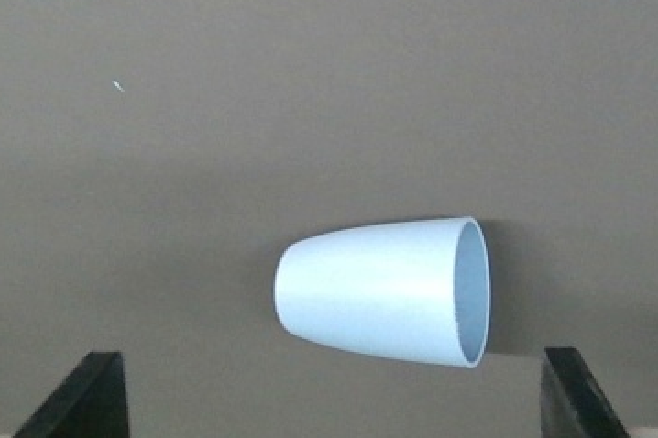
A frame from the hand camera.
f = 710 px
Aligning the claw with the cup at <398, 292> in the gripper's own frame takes 0.019 metres to the right and 0.037 metres down.
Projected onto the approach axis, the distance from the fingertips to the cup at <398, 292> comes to 0.188 metres.
